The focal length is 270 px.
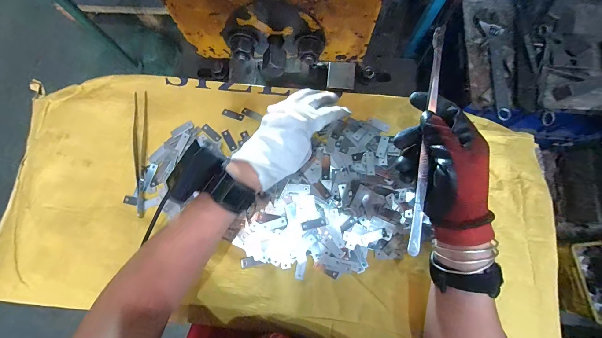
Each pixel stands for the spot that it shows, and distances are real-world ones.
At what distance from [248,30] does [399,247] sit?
31.9cm

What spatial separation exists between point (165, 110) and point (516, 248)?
0.538m

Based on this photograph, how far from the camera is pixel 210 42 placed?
25.5cm

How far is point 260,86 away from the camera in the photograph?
0.415 metres

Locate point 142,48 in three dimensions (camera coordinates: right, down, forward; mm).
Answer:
(-700, -532, 1200)

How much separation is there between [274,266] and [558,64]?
79.3cm

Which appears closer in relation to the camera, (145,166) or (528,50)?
(145,166)

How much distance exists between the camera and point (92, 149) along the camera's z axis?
401 millimetres

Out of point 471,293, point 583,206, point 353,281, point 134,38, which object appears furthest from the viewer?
point 134,38

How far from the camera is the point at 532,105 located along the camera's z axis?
0.647 metres

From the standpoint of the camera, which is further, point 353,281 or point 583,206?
point 583,206

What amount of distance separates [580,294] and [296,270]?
1.075 metres

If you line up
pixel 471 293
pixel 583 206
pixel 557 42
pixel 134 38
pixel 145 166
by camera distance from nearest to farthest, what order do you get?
pixel 471 293
pixel 145 166
pixel 557 42
pixel 583 206
pixel 134 38

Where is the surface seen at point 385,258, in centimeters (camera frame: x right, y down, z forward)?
(11.3, 12.1, 36.9)

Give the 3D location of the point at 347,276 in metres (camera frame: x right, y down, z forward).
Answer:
(0.062, 0.142, 0.364)

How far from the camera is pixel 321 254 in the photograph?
0.372 metres

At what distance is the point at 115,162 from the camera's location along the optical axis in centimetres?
39.9

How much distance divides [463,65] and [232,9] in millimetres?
675

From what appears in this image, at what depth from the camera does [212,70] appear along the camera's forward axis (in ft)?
1.409

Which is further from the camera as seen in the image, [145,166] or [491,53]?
[491,53]

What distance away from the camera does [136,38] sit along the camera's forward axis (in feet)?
3.893

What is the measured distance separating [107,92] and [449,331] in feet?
1.828

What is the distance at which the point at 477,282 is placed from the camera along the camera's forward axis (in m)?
0.277
